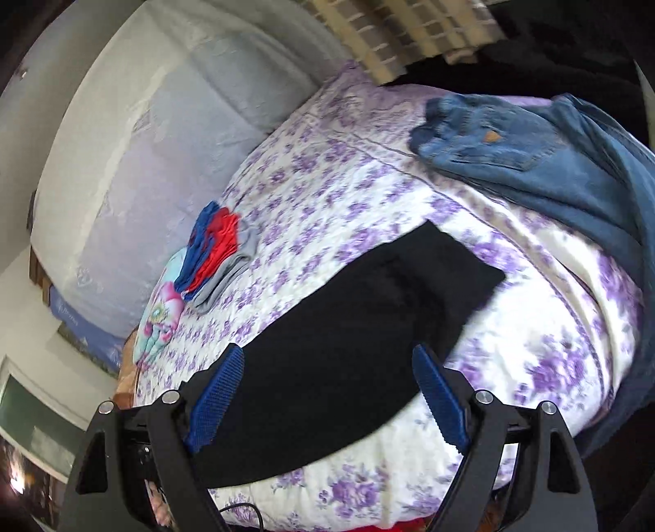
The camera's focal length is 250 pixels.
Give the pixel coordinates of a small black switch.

Not in frame

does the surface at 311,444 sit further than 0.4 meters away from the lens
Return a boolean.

False

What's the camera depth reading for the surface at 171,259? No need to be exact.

0.95 meters

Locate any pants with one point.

360,327

